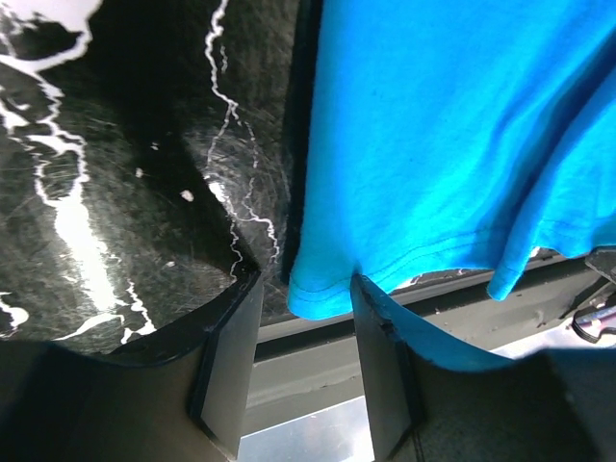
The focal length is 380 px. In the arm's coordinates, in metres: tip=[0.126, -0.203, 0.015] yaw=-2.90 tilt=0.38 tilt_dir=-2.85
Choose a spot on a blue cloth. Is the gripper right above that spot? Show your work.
Blue cloth: pixel (463, 151)
Going straight down, the gripper lands at: (304, 283)
Gap right in the picture ≈ 0.061 m
Gap up in the picture ≈ 0.046 m
Picture right, in the arm's axes = (cos(yaw), sin(yaw)) = (cos(-2.90), sin(-2.90)) = (-0.971, -0.239)
Picture up, in the arm's axes = (-sin(yaw), cos(yaw)) = (0.239, -0.971)
Move = gap right × picture right + gap up × picture up = 0.061 × (-0.971, -0.239) + 0.046 × (0.239, -0.971) = (-0.048, -0.059) m
Goal = tip + move = (0.126, -0.203) + (-0.048, -0.059) = (0.078, -0.262) m
Distance to move = √((-0.048)² + (-0.059)²) = 0.076 m
Lined up (within 0.02 m)? 0.076 ≥ 0.02, so no
